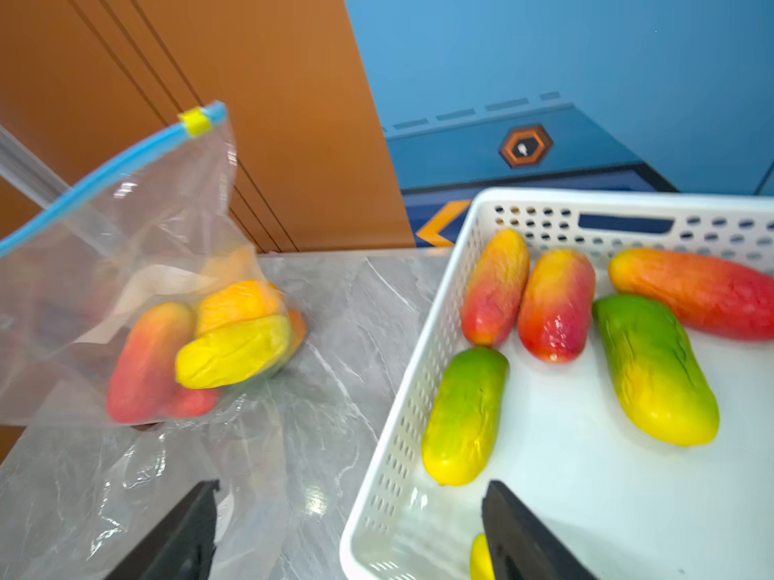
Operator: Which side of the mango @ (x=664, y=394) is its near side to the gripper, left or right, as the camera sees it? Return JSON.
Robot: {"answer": "left"}
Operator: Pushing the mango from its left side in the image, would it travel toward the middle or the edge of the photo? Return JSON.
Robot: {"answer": "the edge"}
